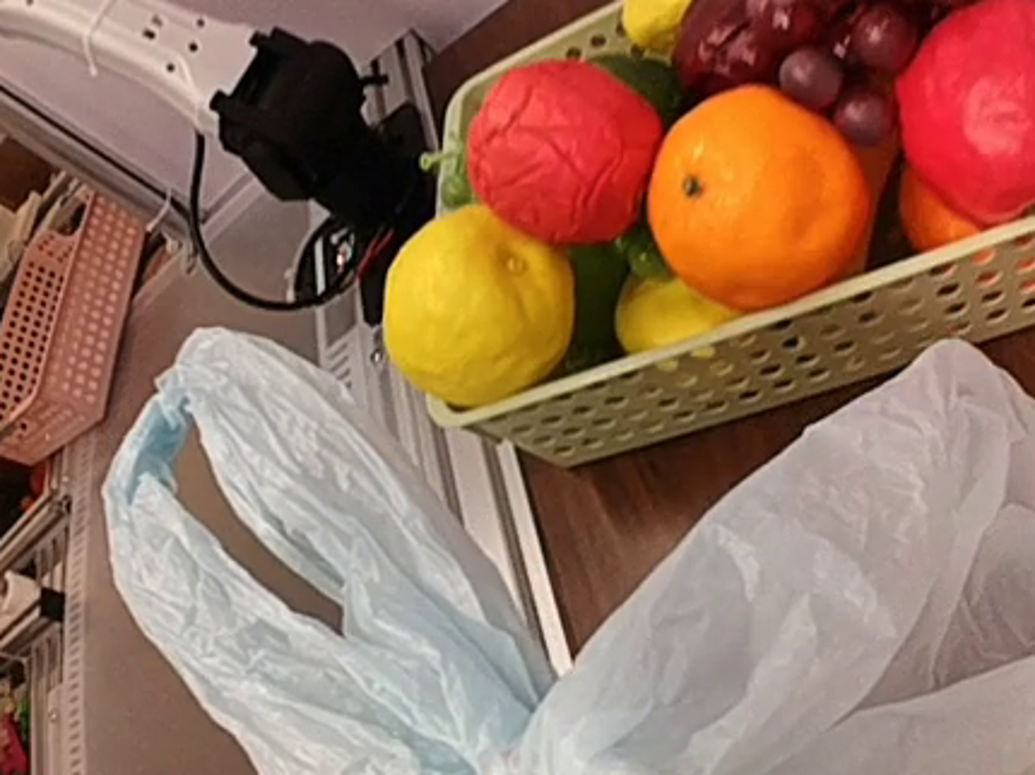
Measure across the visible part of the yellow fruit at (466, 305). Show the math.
Physical size ~ 7.1 cm
Opposite edges: (396, 263), (559, 360)
Size in pixels = sqrt((559 - 396)**2 + (360 - 263)**2) = 190 px
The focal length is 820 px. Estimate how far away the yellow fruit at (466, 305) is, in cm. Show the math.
Distance = focal length * physical size / size in pixels = 820 * 7.1 / 190 = 30.6 cm
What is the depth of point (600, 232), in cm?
27.6
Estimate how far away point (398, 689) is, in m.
0.117
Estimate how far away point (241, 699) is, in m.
0.125
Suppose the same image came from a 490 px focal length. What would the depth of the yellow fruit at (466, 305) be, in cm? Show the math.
Distance = focal length * physical size / size in pixels = 490 * 7.1 / 190 = 18.3 cm
